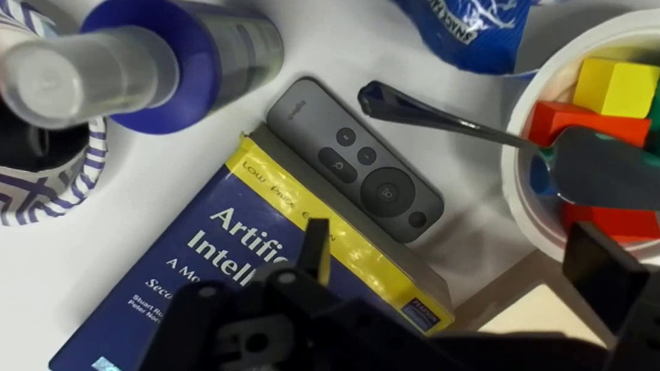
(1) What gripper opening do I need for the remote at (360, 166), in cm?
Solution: 4.6 cm
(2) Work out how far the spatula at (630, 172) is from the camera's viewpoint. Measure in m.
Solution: 0.259 m
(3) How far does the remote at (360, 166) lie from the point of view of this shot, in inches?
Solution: 12.1 in
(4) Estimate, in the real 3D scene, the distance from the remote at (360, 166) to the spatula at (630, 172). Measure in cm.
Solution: 16.6 cm
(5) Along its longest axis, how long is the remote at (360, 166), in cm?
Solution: 13.9 cm
